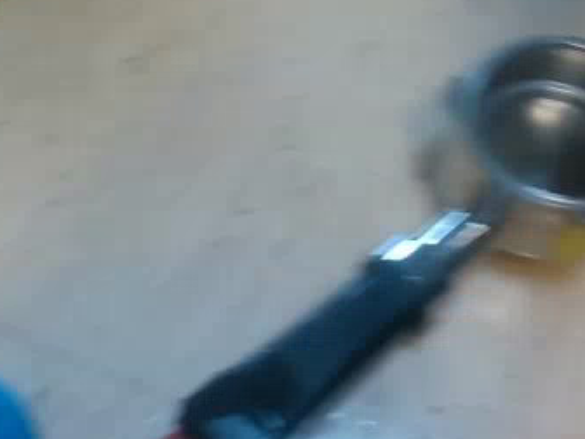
Q1. What is the distance between the camera and the point at (221, 40) (meters)? Number only.
A1. 0.346

Q2. How far does the camera sit from the point at (554, 387) (meters)? Number only.
A2. 0.303

Q3. what depth is the point at (458, 418) at
Answer in meters. Number only.
A3. 0.297

Q4. Report the point-to-point distance between the point at (183, 54) and the point at (209, 105). Answer in meters. Number only.
A4. 0.021

Q5. Check: the point at (338, 23) nearer than 0.5 m to camera?
A5. Yes.

